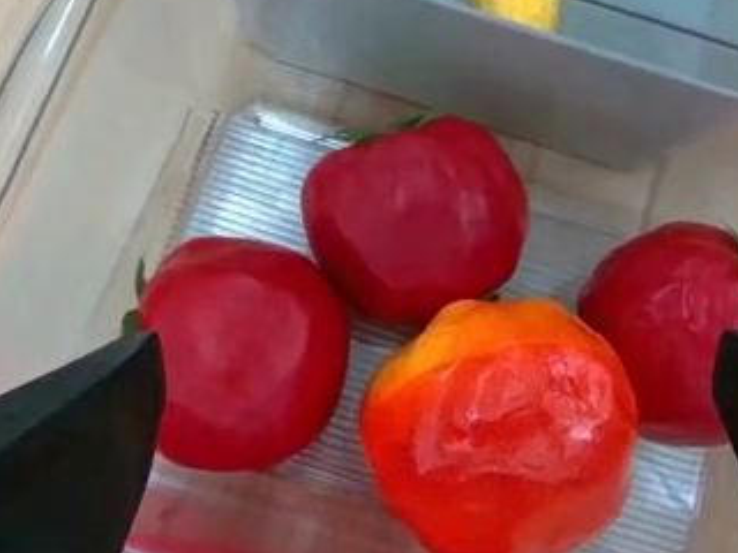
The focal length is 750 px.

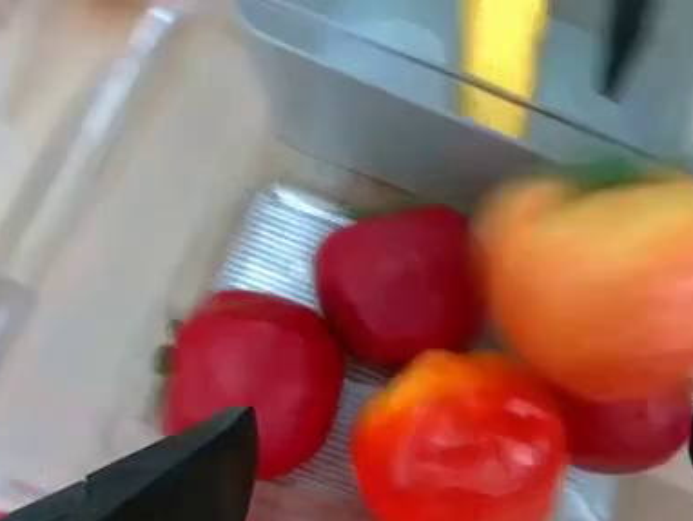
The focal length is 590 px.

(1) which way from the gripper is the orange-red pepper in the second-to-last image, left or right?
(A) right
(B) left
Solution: (A)
